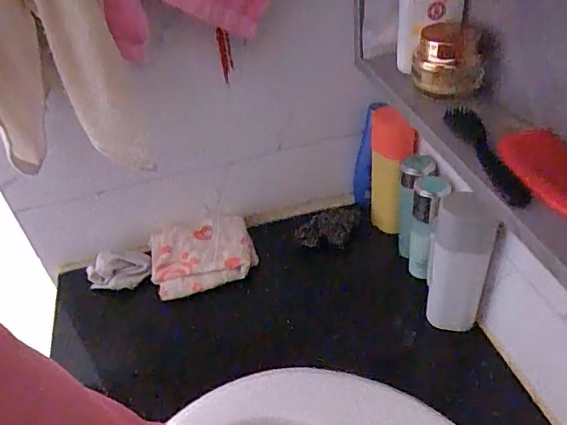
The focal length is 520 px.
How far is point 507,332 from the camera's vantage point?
25.79 inches

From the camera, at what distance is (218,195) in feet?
2.77

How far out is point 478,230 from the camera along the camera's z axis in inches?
22.02

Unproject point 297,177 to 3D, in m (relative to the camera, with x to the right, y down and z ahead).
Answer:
(0.024, -0.060, 0.869)

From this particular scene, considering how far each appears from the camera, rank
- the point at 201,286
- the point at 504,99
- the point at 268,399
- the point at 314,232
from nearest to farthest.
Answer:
the point at 504,99 < the point at 268,399 < the point at 201,286 < the point at 314,232

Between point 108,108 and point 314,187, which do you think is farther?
point 314,187

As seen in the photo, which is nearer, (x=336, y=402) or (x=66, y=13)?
(x=66, y=13)

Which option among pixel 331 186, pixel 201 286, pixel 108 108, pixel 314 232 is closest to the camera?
pixel 108 108

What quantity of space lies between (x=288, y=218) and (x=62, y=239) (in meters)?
0.36

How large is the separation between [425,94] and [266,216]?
40.9 cm

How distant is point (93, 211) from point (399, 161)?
47.7 cm

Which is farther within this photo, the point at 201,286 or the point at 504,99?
the point at 201,286

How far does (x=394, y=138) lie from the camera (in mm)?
723

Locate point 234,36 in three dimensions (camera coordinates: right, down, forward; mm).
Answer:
(-62, -221, 650)

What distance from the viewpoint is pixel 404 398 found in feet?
1.94

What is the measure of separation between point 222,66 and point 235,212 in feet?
0.85

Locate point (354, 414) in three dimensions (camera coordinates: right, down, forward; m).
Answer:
(0.080, 0.227, 0.580)

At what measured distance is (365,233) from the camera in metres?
0.82

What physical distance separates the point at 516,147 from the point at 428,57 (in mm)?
115

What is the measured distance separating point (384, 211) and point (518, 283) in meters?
0.25

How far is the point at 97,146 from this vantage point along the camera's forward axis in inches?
21.75

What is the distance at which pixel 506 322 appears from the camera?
2.111 feet

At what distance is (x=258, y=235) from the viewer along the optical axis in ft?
2.79
